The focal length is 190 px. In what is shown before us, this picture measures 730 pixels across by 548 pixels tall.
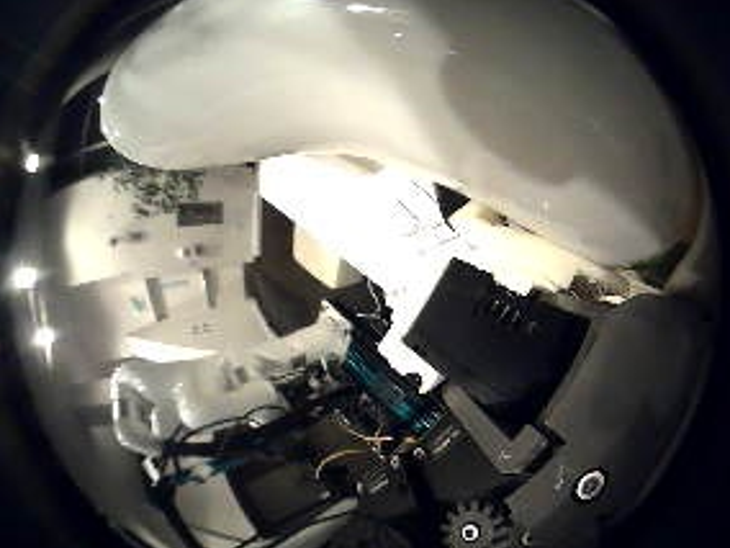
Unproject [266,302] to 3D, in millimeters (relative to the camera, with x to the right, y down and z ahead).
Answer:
(-1681, 481, 3097)

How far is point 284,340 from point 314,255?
2.847ft

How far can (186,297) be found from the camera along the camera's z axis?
99.26 inches

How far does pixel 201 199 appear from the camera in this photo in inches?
84.38

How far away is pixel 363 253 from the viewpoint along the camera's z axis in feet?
1.714

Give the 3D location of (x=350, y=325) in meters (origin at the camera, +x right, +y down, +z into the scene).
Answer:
(-0.038, 0.139, 0.518)

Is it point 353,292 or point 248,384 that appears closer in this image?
point 248,384

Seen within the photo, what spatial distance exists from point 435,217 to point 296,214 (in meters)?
0.577

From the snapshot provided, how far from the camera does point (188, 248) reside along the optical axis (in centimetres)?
224.8

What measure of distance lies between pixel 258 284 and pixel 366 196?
11.171ft

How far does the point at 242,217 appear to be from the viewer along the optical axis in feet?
8.889

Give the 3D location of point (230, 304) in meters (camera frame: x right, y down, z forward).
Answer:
(-2.539, 0.580, 3.212)

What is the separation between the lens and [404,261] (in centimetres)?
43.3

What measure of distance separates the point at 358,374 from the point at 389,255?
34.7 cm

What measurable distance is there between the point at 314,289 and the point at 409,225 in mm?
1748

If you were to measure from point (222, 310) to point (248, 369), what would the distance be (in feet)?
11.899

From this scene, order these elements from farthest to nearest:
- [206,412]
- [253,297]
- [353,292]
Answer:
[253,297], [353,292], [206,412]

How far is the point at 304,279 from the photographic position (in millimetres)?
2152

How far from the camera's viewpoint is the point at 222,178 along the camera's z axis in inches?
88.85

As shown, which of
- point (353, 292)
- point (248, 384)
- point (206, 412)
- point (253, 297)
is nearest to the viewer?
point (206, 412)

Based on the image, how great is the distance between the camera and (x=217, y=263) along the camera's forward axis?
8.784ft

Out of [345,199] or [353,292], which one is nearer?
[345,199]

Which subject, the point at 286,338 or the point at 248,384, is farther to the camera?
the point at 286,338
